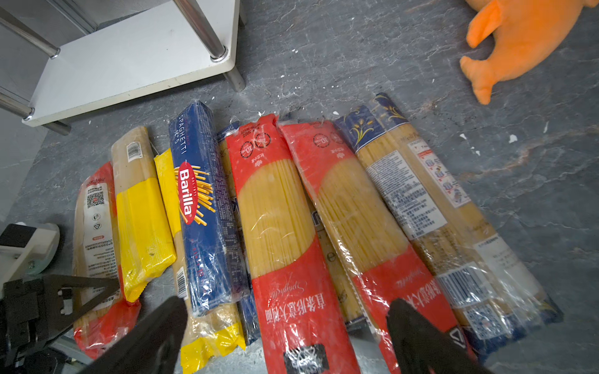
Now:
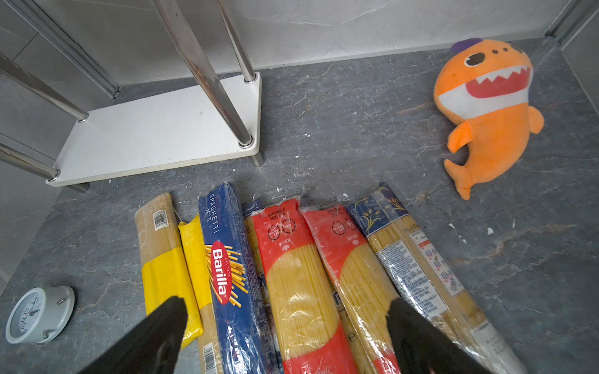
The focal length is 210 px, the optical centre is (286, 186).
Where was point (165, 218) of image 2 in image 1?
[139, 150]
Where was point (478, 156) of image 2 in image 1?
[507, 43]
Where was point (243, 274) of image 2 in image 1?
[211, 193]
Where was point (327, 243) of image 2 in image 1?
[306, 156]
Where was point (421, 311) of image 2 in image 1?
[415, 229]
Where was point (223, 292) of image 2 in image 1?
[188, 212]
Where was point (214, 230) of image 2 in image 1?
[182, 151]
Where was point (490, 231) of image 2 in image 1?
[513, 138]
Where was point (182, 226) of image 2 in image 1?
[157, 158]
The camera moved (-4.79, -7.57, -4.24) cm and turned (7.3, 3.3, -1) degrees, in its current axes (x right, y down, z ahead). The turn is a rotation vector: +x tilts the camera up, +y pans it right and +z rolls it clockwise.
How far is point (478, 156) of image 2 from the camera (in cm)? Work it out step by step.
In image 1: (507, 43)
Lens distortion: small, but non-square pixels can throw off triangulation
Depth by eye ≈ 31.7 cm
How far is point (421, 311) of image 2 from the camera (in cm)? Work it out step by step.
In image 1: (415, 229)
Lens distortion: small, but non-square pixels can throw off triangulation
Depth by eye ≈ 26.0 cm
